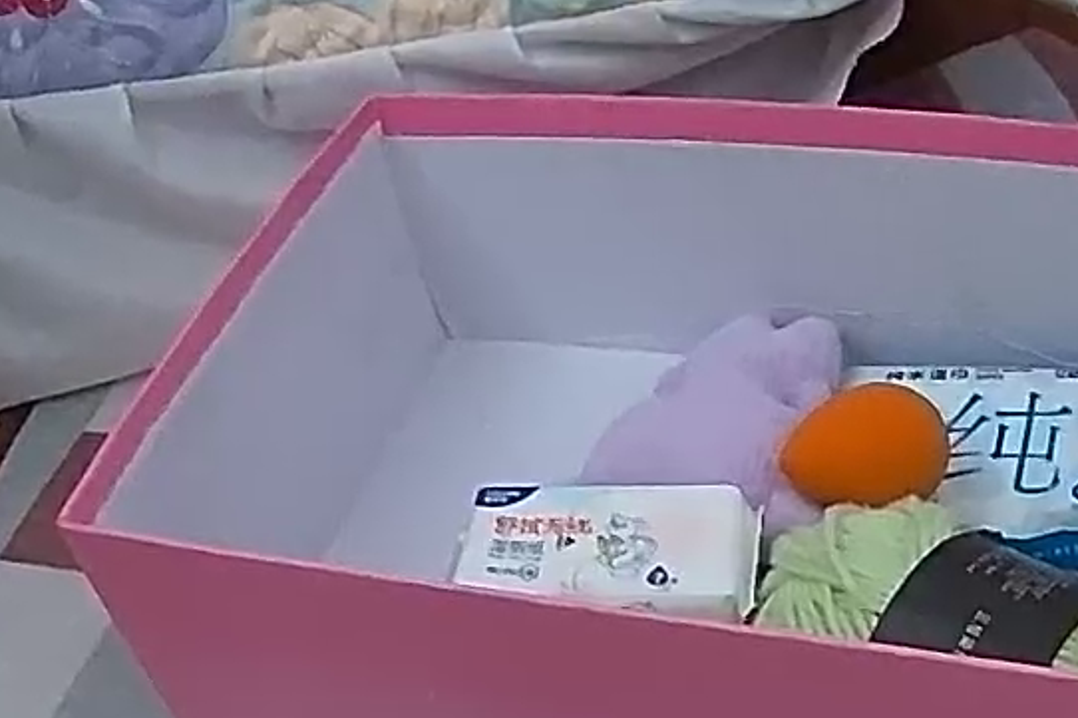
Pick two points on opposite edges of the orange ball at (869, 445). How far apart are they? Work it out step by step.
Physical span ≈ 5.0 cm
Endpoints: (778, 445), (951, 445)
Span in the image = 951 − 778 = 173 px
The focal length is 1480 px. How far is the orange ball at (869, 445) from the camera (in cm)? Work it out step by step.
Depth = focal length × physical span ÷ span in the image = 1480 × 5.0 ÷ 173 = 42.8 cm
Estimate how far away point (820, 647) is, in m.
0.30
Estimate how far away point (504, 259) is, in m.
0.52
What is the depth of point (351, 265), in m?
0.48
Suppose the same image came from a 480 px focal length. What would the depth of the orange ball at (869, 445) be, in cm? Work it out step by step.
Depth = focal length × physical span ÷ span in the image = 480 × 5.0 ÷ 173 = 13.9 cm
